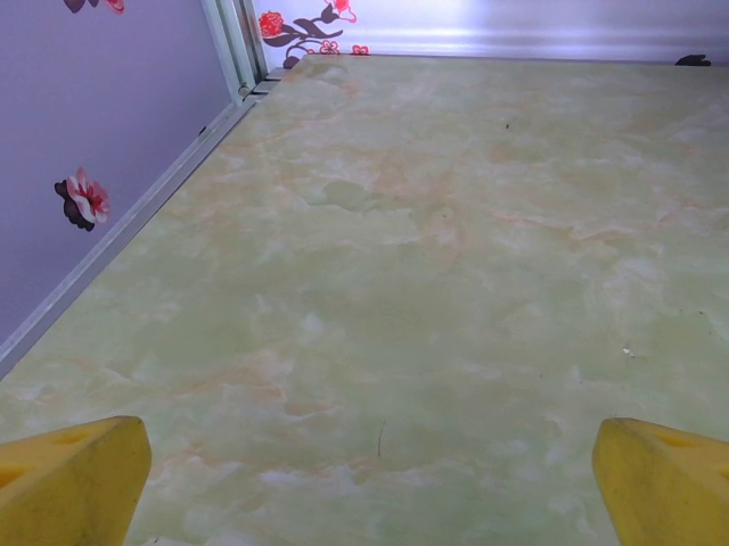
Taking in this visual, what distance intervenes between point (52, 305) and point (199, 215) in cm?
12.0

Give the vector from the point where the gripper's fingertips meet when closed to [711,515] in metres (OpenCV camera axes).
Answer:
(0.049, 0.005, -0.032)

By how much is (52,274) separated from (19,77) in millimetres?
125

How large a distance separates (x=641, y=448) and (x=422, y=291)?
14.5cm

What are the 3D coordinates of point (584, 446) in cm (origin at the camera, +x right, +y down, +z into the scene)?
(8.1, 6.4, 16.2)

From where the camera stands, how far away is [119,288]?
0.788 feet

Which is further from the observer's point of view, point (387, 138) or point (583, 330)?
point (387, 138)

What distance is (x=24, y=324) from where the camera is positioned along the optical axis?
0.284 metres

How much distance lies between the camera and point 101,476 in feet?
0.258

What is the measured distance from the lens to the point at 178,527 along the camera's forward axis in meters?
0.156

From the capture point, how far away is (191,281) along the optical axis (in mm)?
239

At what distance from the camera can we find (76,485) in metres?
0.072

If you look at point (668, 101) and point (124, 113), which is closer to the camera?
point (668, 101)

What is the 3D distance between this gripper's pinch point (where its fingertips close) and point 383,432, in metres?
0.084

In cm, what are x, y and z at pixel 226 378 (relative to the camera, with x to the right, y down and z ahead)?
(-6.1, 4.6, 19.6)

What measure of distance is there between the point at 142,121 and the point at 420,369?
31.4 cm

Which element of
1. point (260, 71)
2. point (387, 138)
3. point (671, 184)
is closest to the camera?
point (671, 184)

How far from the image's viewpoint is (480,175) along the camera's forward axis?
0.280 metres

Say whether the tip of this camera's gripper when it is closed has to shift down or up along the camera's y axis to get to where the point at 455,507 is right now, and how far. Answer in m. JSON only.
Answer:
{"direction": "down", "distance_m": 0.051}

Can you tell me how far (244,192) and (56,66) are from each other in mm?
148

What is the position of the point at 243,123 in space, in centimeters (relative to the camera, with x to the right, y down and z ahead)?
(-9.7, -12.0, 35.8)

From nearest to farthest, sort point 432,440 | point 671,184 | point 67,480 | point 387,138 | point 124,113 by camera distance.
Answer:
point 67,480 < point 432,440 < point 671,184 < point 387,138 < point 124,113

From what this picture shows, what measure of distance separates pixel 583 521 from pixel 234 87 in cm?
46.2

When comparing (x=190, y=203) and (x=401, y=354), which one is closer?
(x=401, y=354)

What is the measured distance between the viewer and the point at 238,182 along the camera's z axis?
0.299 metres

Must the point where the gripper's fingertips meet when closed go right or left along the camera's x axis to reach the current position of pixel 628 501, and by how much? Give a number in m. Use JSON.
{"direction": "right", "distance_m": 0.048}

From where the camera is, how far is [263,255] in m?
0.248
